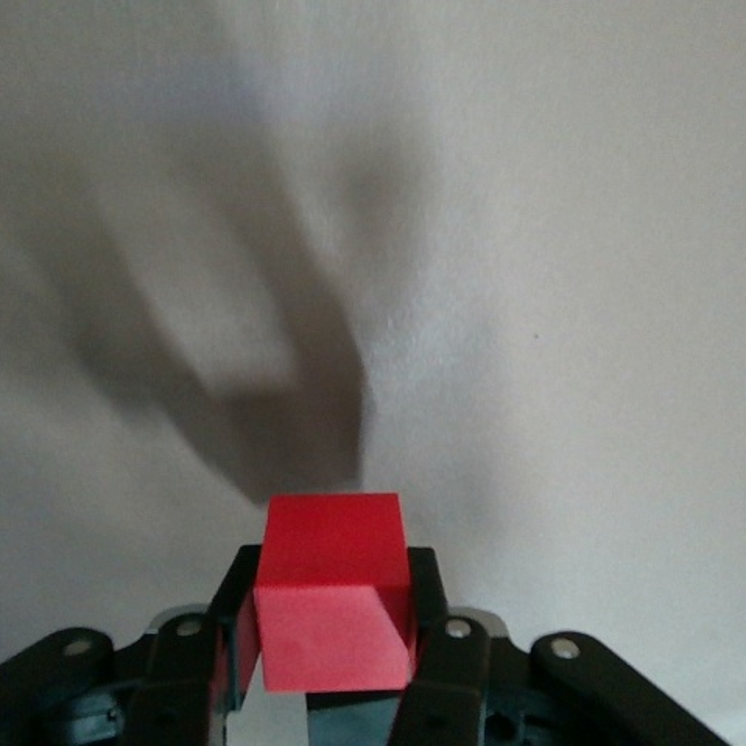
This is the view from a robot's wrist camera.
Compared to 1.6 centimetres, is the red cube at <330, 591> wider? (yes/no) Yes.
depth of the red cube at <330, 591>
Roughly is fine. Around 14 centimetres.
